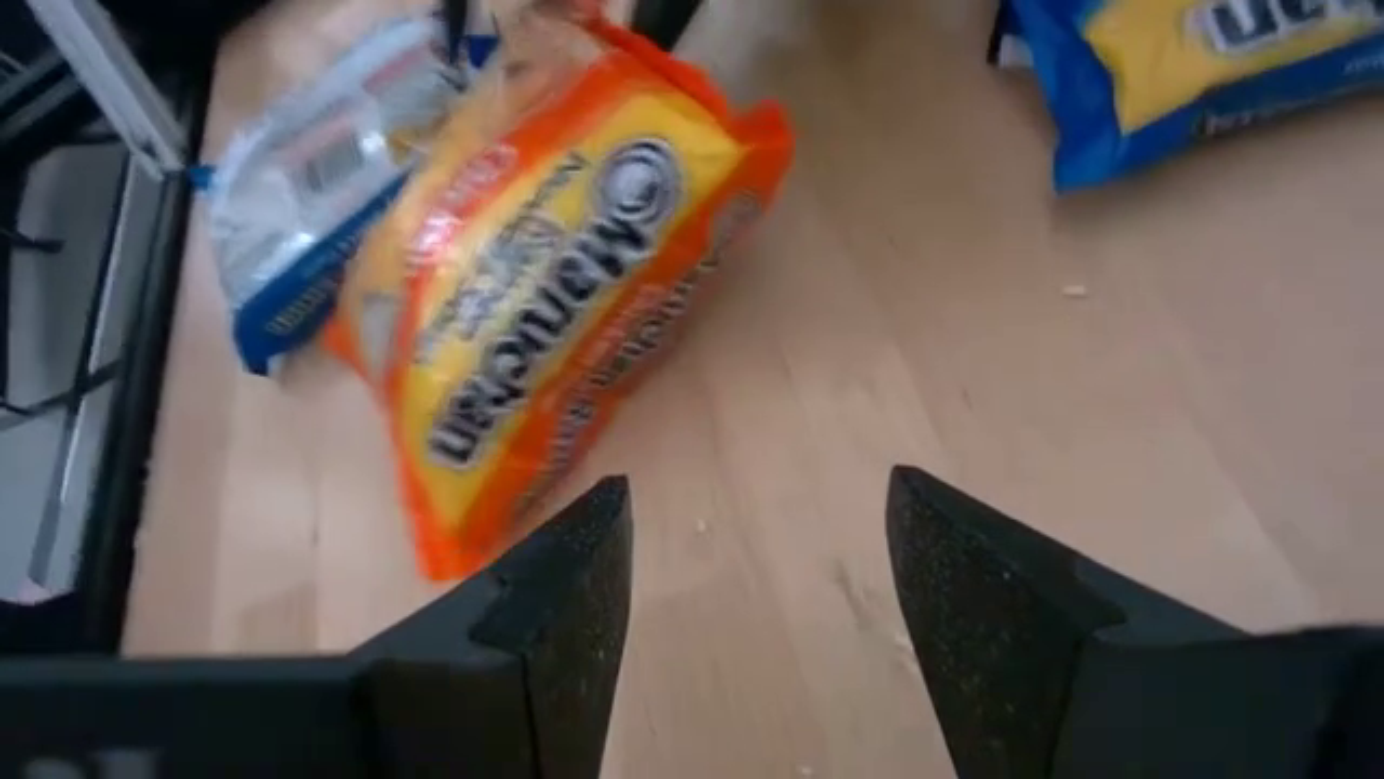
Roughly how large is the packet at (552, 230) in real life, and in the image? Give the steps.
Real size: about 13.1 cm
Edges: (396, 449), (675, 60)
Size in pixels = sqrt((675 - 396)^2 + (449 - 60)^2) = 479 px
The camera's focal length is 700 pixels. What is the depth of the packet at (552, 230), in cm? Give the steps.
Depth = focal length * real size / size in pixels = 700 * 13.1 / 479 = 19.1 cm
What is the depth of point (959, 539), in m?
0.081
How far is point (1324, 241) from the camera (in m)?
0.149
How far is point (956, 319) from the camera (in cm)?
17.4
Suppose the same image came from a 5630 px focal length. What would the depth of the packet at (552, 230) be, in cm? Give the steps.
Depth = focal length * real size / size in pixels = 5630 * 13.1 / 479 = 154.0 cm
